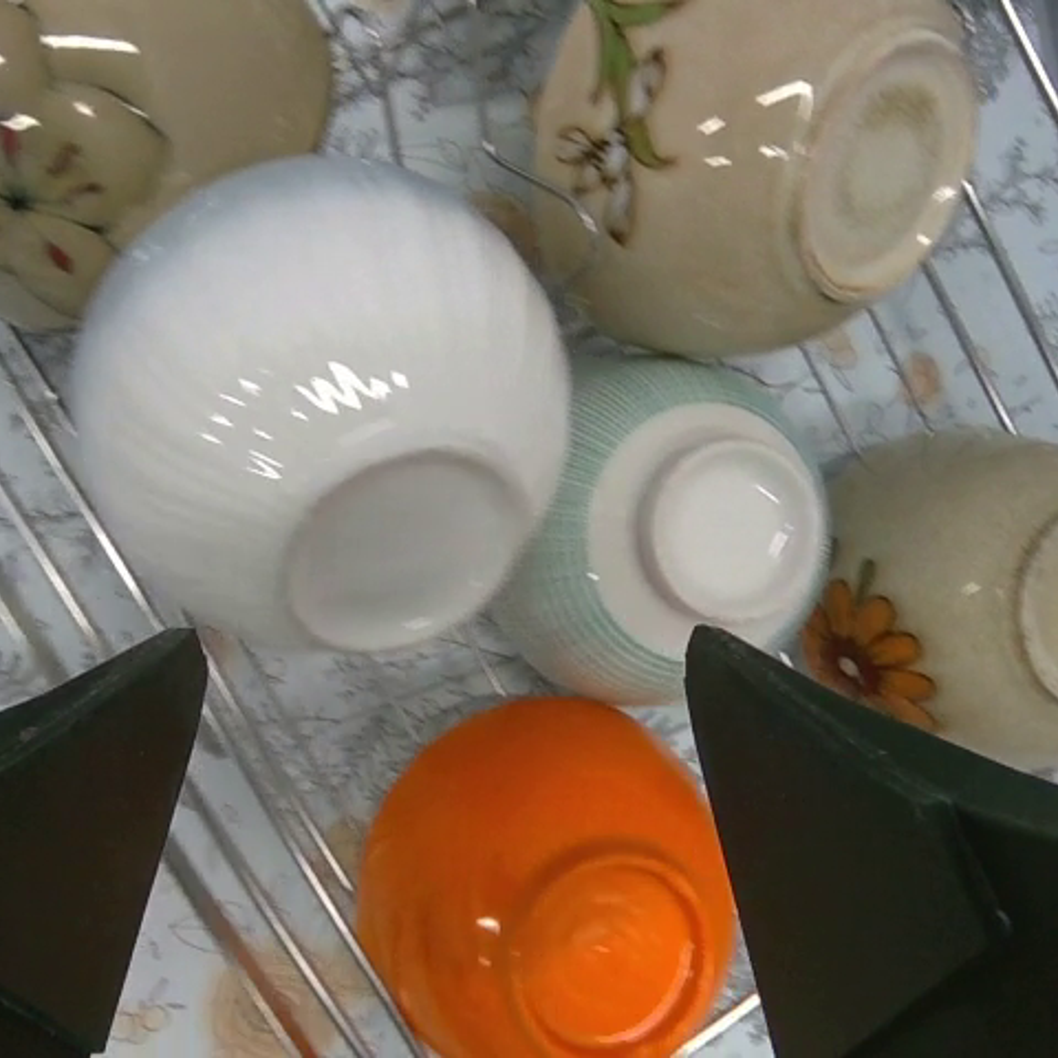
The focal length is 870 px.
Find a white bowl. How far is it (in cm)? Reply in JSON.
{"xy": [320, 375], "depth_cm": 15.6}
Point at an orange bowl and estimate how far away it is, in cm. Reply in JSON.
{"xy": [545, 904], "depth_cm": 21.4}
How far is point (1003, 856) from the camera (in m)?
0.063
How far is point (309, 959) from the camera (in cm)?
28.2
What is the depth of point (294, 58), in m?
0.187
